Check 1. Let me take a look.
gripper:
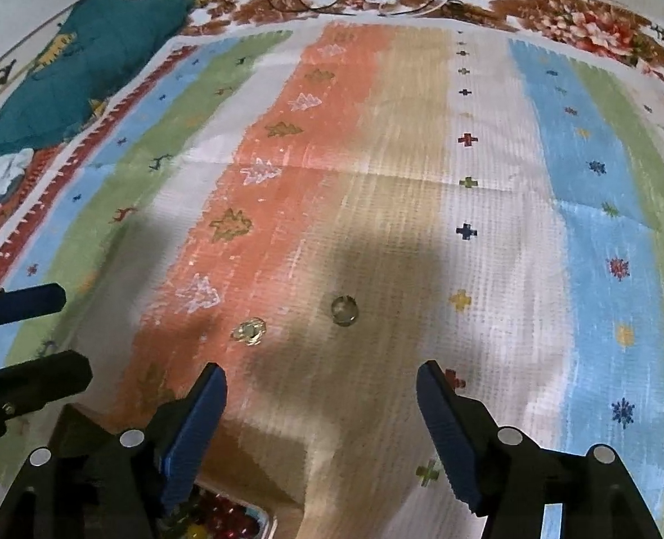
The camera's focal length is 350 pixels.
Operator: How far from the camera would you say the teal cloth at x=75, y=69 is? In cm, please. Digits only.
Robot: 49.2
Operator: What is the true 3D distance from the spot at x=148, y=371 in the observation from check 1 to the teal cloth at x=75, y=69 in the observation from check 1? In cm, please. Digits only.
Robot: 70.6
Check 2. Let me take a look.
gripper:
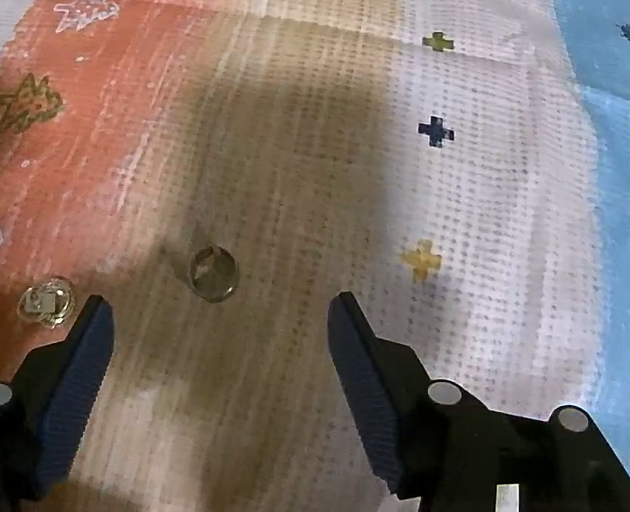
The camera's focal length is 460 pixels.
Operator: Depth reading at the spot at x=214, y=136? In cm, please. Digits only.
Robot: 18.6
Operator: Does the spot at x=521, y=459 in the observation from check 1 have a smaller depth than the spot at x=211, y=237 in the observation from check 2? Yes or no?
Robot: Yes
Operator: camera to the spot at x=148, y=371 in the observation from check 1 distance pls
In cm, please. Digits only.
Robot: 22.4
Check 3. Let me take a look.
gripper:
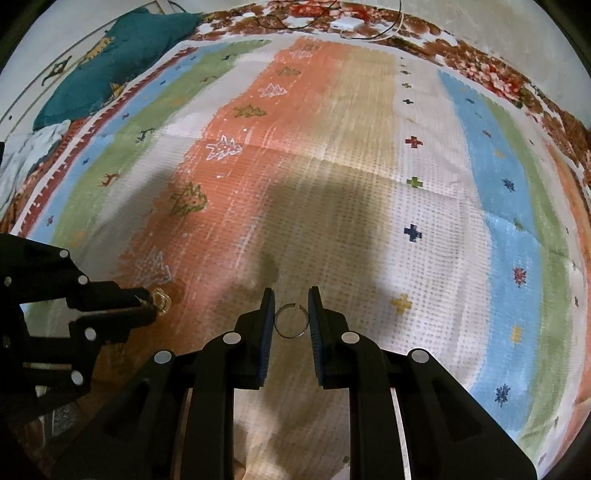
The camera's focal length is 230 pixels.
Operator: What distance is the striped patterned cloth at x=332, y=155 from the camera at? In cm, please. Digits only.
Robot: 20.3
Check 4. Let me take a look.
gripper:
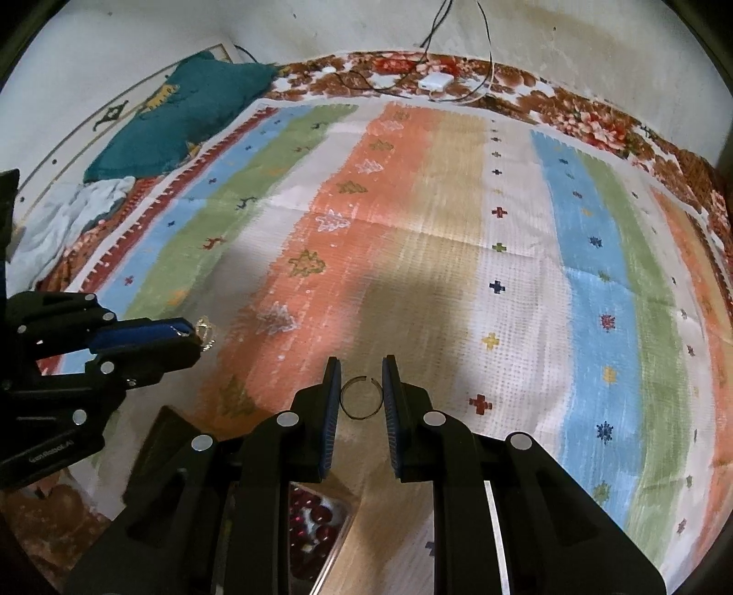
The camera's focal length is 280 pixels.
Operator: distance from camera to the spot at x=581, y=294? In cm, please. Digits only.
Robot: 23.9
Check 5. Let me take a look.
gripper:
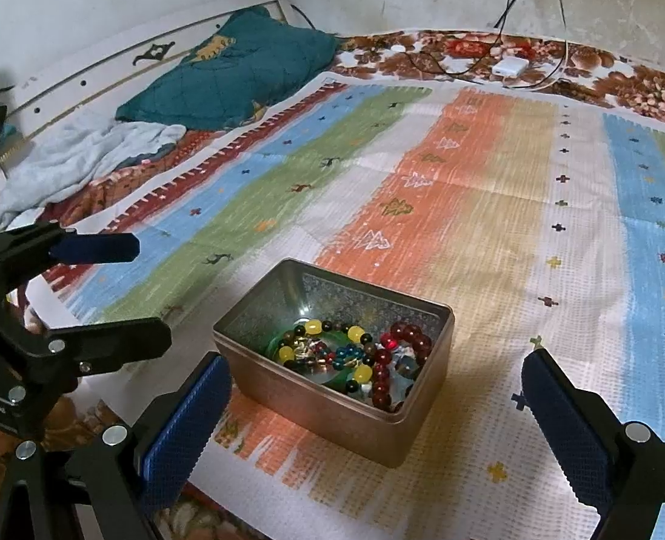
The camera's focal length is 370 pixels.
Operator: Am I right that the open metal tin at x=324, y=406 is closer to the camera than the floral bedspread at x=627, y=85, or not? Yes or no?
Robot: Yes
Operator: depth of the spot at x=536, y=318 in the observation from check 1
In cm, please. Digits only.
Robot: 20.6
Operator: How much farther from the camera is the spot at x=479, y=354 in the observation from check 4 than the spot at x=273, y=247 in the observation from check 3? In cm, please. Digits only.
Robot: 5.7
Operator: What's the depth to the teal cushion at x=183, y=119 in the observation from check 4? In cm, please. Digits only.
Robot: 48.2
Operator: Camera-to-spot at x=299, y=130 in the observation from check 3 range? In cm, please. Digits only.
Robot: 22.2
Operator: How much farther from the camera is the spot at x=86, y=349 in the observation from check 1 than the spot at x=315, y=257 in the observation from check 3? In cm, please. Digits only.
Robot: 7.6
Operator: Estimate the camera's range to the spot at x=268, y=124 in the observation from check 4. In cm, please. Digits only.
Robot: 53.3
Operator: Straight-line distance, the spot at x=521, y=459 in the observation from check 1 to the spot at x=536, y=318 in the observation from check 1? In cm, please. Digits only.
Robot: 17.2
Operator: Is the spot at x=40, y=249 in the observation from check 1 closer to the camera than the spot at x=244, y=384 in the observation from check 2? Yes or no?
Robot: No
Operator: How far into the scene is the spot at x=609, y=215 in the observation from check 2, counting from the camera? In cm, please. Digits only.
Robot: 18.8
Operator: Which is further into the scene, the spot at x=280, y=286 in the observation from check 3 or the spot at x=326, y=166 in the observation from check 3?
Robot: spot at x=326, y=166 in the observation from check 3
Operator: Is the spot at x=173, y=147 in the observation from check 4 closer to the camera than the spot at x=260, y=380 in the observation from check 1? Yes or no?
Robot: No
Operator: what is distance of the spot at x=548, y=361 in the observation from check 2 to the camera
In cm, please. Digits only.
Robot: 16.6
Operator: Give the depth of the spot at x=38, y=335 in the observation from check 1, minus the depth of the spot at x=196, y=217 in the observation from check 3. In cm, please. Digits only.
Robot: 7.0
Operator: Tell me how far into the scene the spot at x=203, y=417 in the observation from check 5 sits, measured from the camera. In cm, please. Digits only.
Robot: 9.4
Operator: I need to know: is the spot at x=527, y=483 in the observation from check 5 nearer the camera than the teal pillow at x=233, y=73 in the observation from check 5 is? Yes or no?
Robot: Yes
